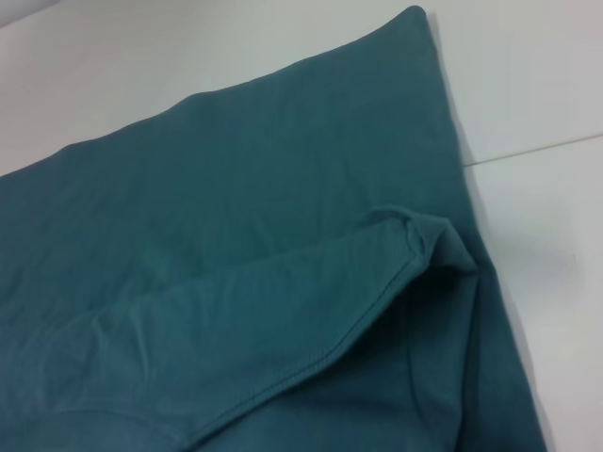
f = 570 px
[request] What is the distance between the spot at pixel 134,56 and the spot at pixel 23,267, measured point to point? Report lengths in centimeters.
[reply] Straight line: 30.2 centimetres.
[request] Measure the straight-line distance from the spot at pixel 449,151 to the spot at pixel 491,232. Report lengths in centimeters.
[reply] It comes to 6.9 centimetres.
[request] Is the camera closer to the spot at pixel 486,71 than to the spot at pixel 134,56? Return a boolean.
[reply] True
